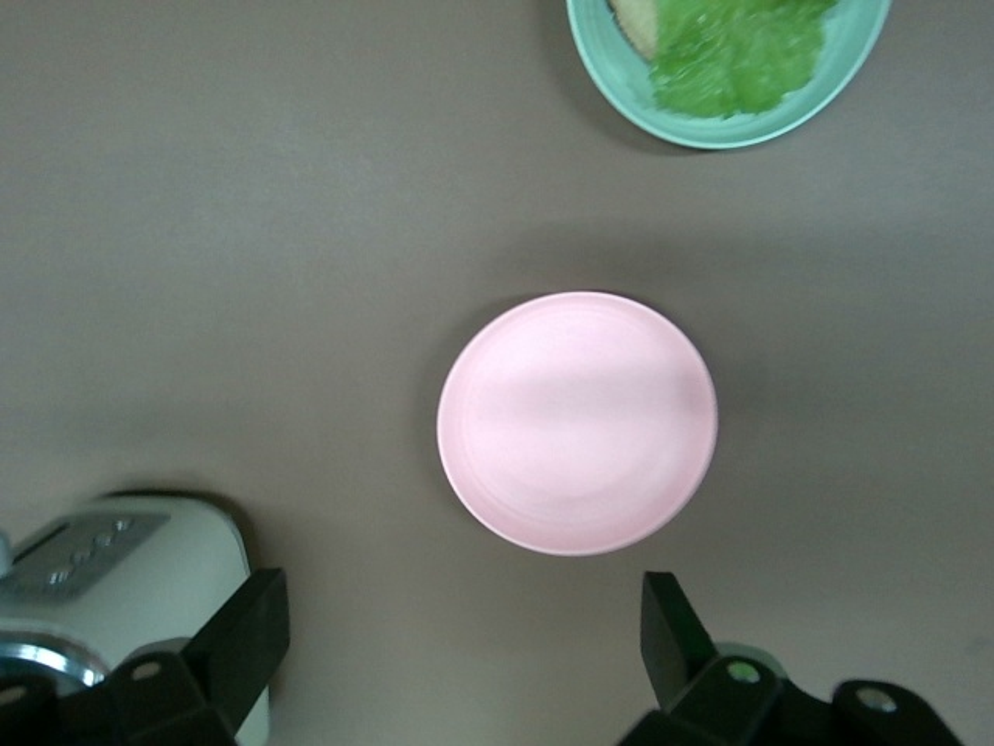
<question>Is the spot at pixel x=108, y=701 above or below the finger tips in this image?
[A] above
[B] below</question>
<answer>B</answer>
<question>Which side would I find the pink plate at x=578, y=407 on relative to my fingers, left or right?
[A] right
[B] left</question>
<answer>A</answer>
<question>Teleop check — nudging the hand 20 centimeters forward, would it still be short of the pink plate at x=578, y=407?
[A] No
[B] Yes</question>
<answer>B</answer>
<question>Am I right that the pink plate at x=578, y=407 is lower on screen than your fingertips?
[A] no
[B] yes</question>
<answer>A</answer>
